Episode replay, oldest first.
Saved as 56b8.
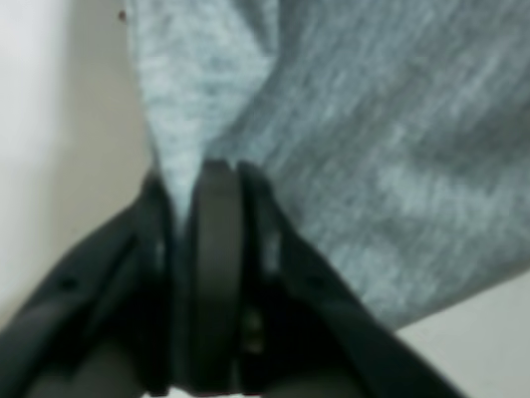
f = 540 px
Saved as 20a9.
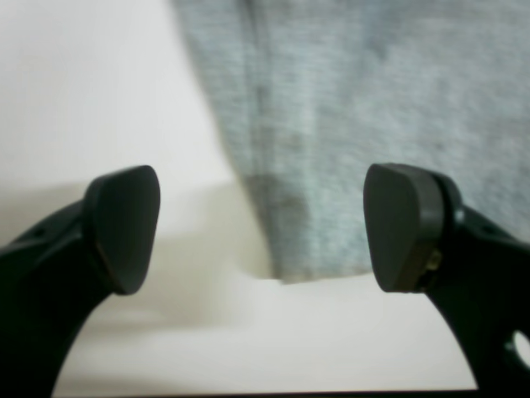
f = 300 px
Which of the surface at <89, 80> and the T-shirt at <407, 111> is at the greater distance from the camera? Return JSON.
{"result": "surface at <89, 80>"}

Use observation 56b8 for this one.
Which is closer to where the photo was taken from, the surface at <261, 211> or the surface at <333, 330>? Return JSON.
{"result": "surface at <333, 330>"}

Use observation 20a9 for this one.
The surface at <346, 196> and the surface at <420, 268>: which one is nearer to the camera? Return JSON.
{"result": "surface at <420, 268>"}

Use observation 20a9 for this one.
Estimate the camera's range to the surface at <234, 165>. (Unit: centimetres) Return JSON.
{"result_cm": 16.7}

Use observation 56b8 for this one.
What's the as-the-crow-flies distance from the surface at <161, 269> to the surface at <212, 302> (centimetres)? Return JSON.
{"result_cm": 1.0}

